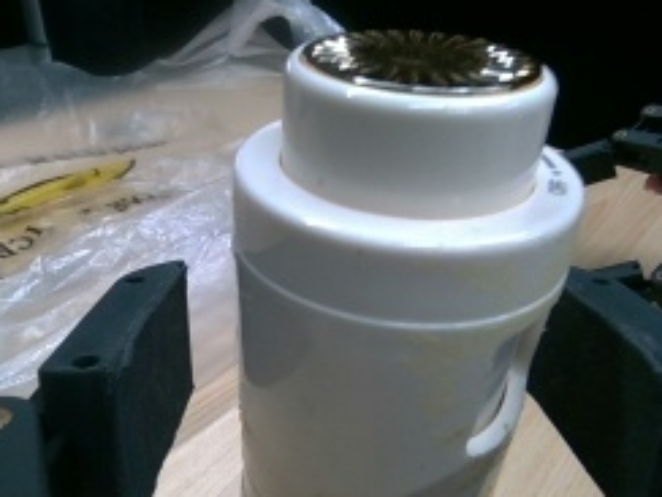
the point at (606, 460) distance from lens (centimeters): 8.3
proximity winner the upright bottle at pixel (397, 313) vs the point at (231, 313): upright bottle at pixel (397, 313)
the point at (652, 403) depth estimate (centimeters): 7.4
depth at the point at (638, 354) (centimeters): 7.6
